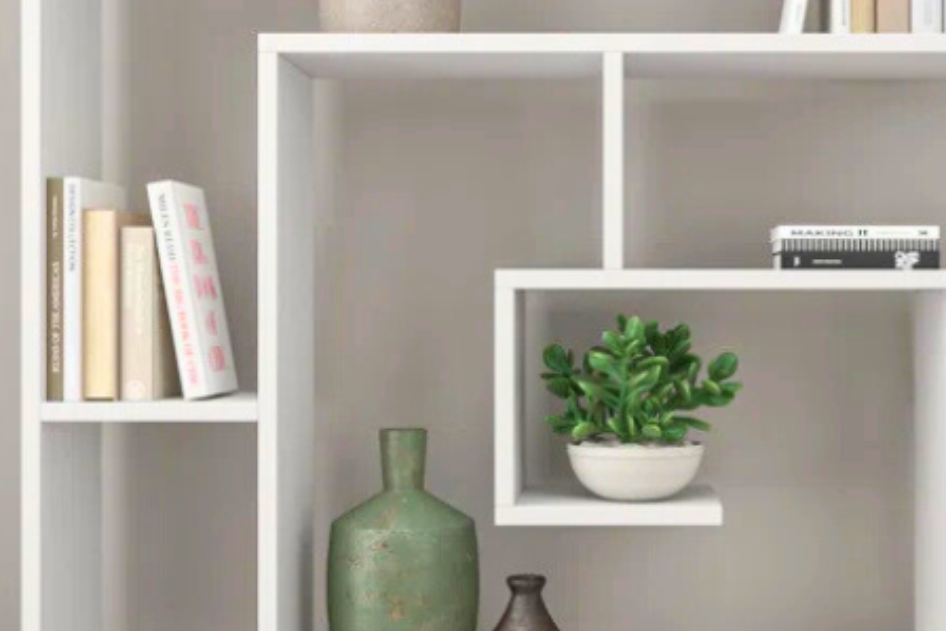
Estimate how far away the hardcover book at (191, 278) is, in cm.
194.5
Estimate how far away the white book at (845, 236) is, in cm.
196.2
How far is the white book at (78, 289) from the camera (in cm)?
192.6
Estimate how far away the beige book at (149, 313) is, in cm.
193.8
